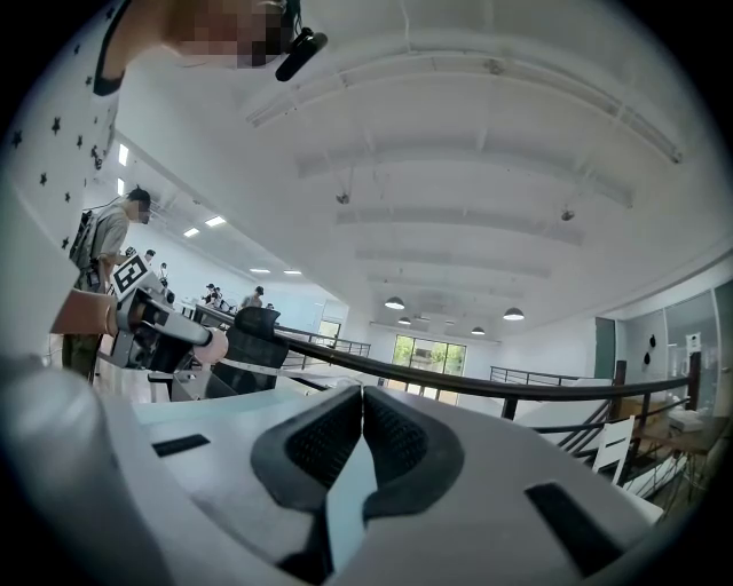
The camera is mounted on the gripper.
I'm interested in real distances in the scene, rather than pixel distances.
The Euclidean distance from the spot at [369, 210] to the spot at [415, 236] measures 122 centimetres.
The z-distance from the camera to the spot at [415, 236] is 380 centimetres.
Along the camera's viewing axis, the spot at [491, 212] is 259 centimetres out.
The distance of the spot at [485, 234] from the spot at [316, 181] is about 345 centimetres.
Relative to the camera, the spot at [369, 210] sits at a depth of 337 centimetres.
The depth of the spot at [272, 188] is 221 centimetres.
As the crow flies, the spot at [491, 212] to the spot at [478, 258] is 157 centimetres.
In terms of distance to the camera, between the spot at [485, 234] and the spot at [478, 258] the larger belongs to the spot at [478, 258].
